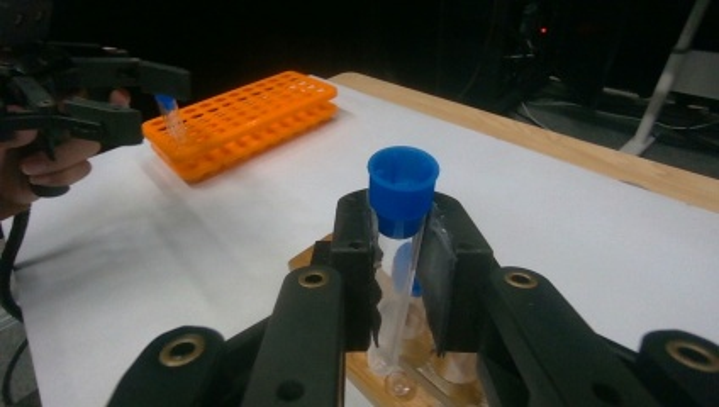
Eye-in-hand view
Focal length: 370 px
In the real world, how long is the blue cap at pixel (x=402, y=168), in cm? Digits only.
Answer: 2.1
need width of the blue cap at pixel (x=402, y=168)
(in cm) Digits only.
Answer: 1.4
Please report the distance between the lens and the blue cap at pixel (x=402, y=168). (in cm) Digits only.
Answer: 8.3
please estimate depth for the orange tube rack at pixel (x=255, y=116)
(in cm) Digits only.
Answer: 47.0
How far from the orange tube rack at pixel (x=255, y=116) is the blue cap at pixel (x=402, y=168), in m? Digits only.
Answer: 0.425
